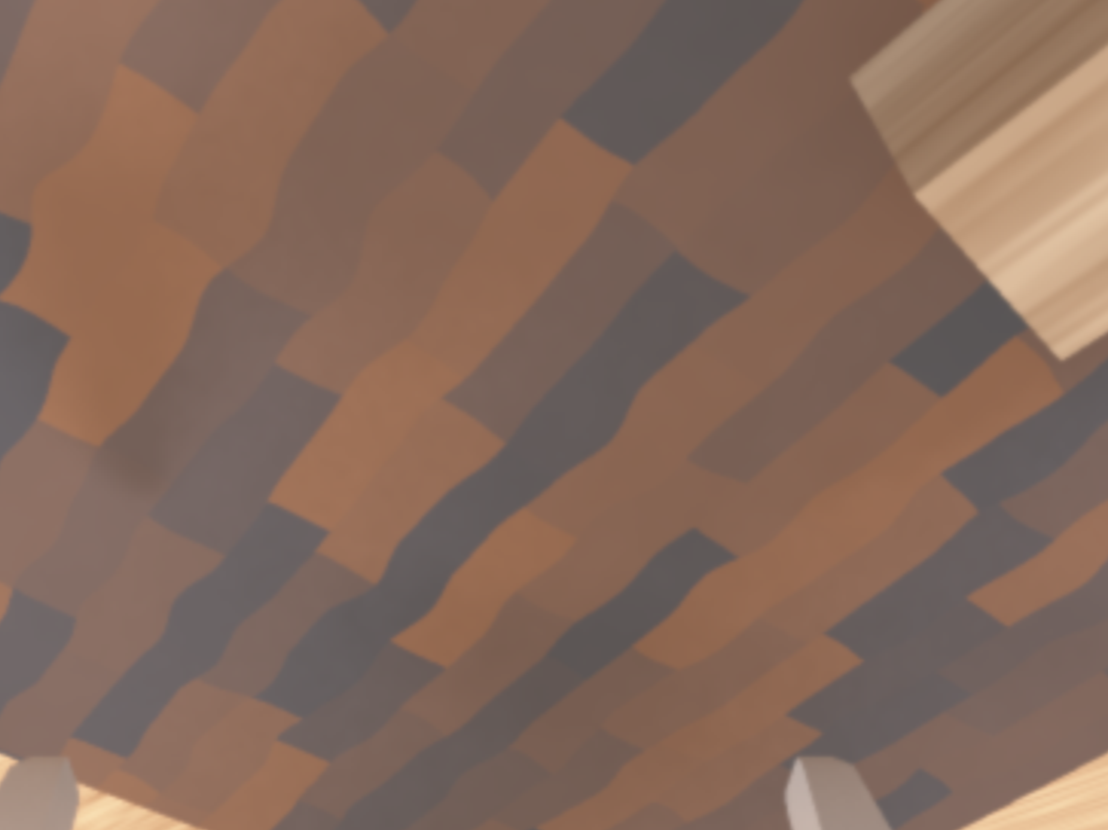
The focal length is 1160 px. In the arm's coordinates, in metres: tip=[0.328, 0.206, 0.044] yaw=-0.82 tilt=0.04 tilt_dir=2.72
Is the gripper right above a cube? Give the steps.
Cube: at (1091, 120)
Where the gripper would land: (445, 539)
Offset right in the image ≈ 0.055 m
Offset up in the image ≈ 0.076 m
Image right, in the arm's axes = (cos(yaw), sin(yaw)) = (cos(-0.82), sin(-0.82)) = (0.682, -0.731)
Image up, in the arm's axes = (-sin(yaw), cos(yaw)) = (0.731, 0.682)
Move = offset right × image right + offset up × image up = 0.055 × (0.682, -0.731) + 0.076 × (0.731, 0.682) = (0.093, 0.012) m
Goal = tip + move = (0.328, 0.206) + (0.093, 0.012) = (0.421, 0.218) m
Distance to move = √(0.093² + 0.012²) = 0.094 m
Lined up (within 0.02 m)? 0.094 ≥ 0.02, so no
